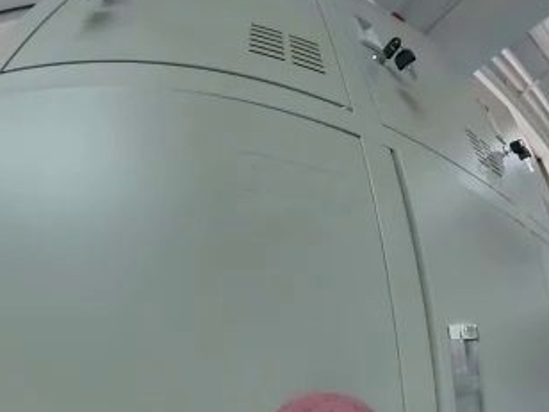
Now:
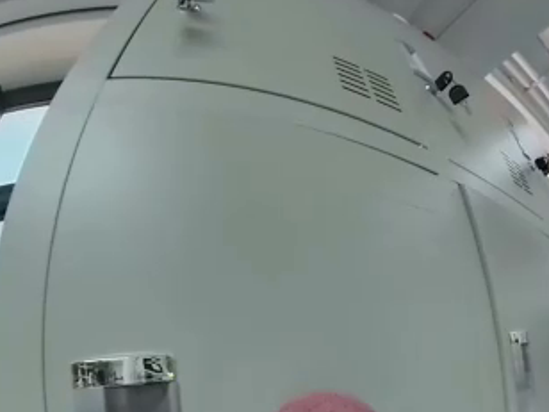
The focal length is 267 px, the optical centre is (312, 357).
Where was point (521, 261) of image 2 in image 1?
[477, 243]
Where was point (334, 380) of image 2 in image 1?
[149, 378]
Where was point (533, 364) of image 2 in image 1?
[482, 365]
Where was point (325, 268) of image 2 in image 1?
[156, 240]
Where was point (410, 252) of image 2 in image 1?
[294, 219]
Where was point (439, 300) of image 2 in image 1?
[333, 280]
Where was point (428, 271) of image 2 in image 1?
[320, 244]
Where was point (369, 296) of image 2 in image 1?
[216, 273]
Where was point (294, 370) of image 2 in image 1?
[97, 363]
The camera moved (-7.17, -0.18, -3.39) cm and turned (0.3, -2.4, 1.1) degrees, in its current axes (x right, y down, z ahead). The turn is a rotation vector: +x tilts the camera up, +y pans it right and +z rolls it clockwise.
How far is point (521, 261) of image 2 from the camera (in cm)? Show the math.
In image 1: (477, 243)
Lens distortion: too large to triangulate
Depth by eye ≈ 24.7 cm
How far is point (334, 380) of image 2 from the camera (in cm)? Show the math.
In image 1: (149, 378)
Lens distortion: too large to triangulate
Depth by eye ≈ 13.4 cm
